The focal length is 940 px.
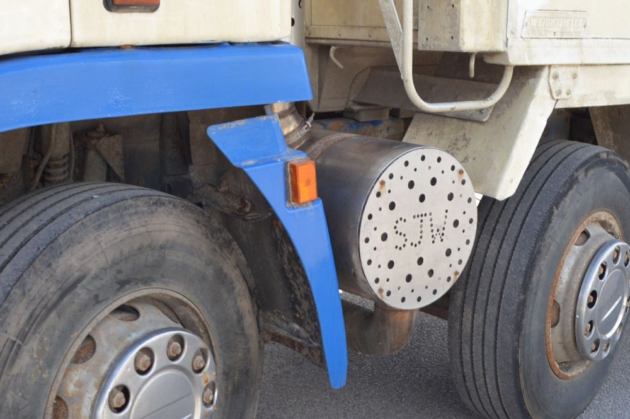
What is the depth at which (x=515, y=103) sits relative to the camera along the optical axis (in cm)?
290

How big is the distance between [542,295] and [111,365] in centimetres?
157

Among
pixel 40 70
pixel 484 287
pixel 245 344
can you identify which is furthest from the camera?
pixel 484 287

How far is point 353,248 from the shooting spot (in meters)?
2.55

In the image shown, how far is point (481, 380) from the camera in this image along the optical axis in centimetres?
317

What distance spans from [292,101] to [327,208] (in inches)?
13.2

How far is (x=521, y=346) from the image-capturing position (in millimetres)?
3083

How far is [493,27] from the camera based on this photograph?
8.79ft

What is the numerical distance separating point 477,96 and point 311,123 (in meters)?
0.54

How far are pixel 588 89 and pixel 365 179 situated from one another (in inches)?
36.8

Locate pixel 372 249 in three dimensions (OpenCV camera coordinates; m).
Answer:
(0.16, 0.11, 2.57)

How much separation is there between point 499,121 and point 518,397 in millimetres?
946

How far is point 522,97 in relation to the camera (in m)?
2.89

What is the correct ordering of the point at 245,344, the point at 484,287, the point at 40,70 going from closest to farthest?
the point at 40,70
the point at 245,344
the point at 484,287

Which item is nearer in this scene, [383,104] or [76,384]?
[76,384]

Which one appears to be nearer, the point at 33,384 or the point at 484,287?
the point at 33,384

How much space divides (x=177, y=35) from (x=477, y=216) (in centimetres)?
136

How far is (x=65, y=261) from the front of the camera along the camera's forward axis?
2.07 m

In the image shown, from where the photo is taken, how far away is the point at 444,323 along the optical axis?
4.52 meters

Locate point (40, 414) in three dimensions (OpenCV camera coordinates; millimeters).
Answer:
(-604, 451, 2060)

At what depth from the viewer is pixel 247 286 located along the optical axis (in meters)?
2.52

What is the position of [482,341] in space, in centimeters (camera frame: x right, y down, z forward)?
(56, 44, 311)

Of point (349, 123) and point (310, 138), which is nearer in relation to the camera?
point (310, 138)
